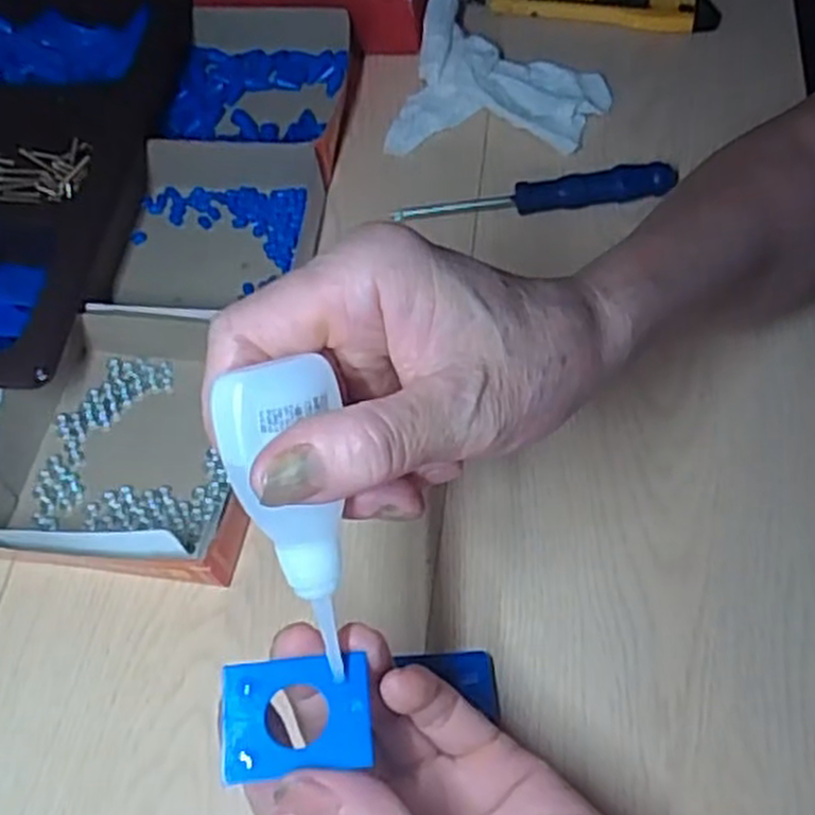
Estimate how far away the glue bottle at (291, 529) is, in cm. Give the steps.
Opposite edges: (334, 369), (332, 673)
Physical span ≈ 8.4 cm
Span in pixels = √((334 - 332)² + (673 - 369)²) = 304 px
Focal length ≈ 840 px
Distance from the camera = focal length × physical span / span in pixels = 840 × 8.4 / 304 = 23.2 cm
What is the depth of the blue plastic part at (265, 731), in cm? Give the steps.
Opposite edges: (219, 720), (373, 721)
Physical span ≈ 4.4 cm
Span in pixels = √((373 - 219)² + (721 - 720)²) = 154 px
Distance from the camera = focal length × physical span / span in pixels = 840 × 4.4 / 154 = 24.0 cm
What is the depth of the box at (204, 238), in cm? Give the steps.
Opposite edges: (130, 234), (320, 233)
Physical span ≈ 10.5 cm
Span in pixels = √((320 - 130)² + (234 - 233)²) = 190 px
Distance from the camera = focal length × physical span / span in pixels = 840 × 10.5 / 190 = 46.4 cm
